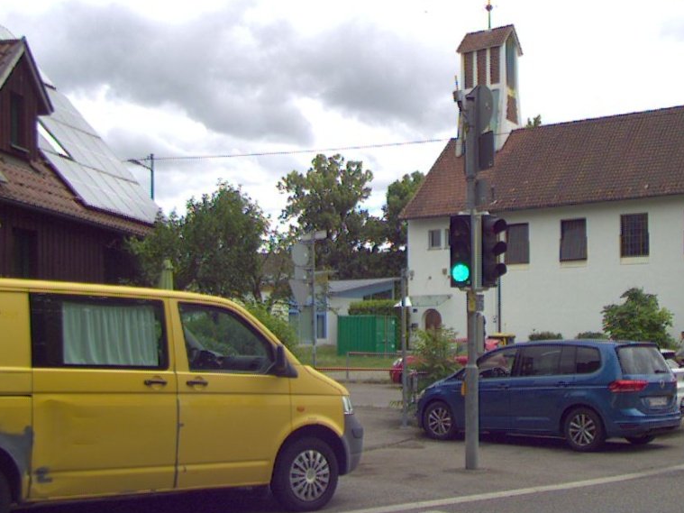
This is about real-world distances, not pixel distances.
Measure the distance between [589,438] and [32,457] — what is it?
8.62 metres

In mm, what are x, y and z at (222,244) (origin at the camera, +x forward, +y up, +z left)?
(18238, 218, 2459)

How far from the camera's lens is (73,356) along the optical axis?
22.9 ft

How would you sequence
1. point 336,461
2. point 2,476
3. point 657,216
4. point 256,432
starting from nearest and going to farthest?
1. point 2,476
2. point 256,432
3. point 336,461
4. point 657,216

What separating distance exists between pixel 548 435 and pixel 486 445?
191cm

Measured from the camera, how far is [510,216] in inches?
1992

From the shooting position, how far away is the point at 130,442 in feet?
23.0

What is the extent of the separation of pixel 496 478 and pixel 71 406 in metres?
4.81

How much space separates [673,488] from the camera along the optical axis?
887 centimetres

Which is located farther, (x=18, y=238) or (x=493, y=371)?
(x=18, y=238)

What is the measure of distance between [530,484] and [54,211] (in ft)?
38.0

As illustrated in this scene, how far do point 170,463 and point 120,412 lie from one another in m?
0.62

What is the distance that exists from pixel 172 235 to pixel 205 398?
10.9 metres

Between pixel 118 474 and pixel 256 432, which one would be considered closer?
pixel 118 474

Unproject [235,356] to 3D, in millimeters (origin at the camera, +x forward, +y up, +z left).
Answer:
(7632, -834, 925)

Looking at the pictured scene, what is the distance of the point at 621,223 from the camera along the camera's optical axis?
154ft

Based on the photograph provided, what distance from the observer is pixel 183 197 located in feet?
65.7

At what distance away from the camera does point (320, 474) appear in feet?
26.4

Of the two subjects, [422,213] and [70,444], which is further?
[422,213]

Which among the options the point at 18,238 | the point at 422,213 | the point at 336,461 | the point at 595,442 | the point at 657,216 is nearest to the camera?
the point at 336,461

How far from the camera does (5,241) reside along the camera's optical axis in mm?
16513

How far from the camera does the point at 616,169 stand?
48.0m

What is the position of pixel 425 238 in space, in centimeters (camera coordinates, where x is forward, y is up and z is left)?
(5362, 99, -504)
